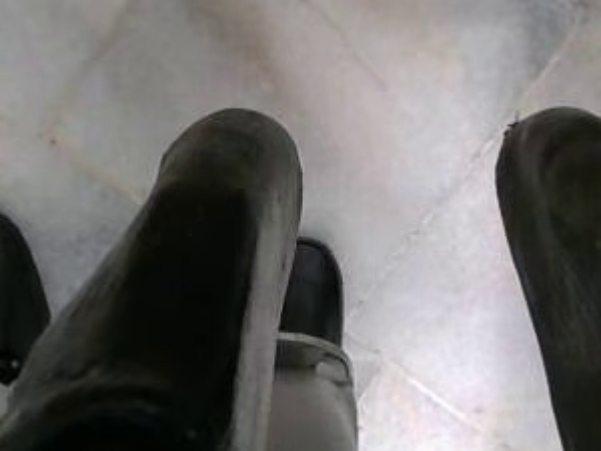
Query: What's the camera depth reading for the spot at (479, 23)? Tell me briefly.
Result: Looks like 630 mm.
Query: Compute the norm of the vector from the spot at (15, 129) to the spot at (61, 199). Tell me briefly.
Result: roughly 62 mm
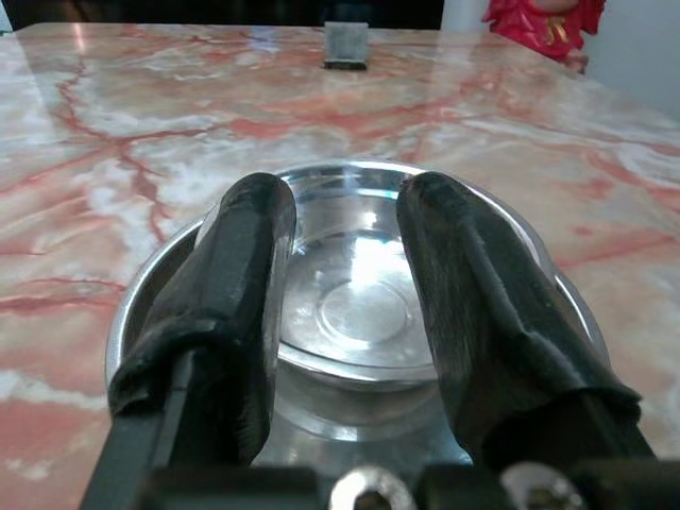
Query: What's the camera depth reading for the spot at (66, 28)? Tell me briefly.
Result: Looks like 767 mm.
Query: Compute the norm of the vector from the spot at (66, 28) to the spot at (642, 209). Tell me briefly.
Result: roughly 909 mm
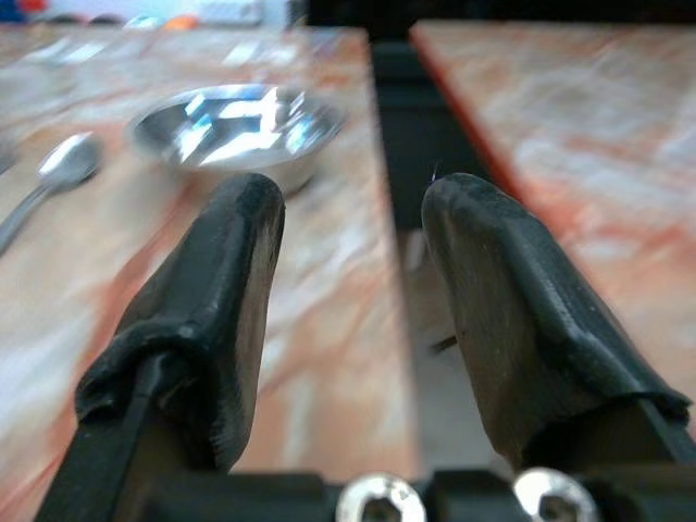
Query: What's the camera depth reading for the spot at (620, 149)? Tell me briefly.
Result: Looks like 356 mm.
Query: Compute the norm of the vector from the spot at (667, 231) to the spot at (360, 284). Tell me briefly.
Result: roughly 189 mm
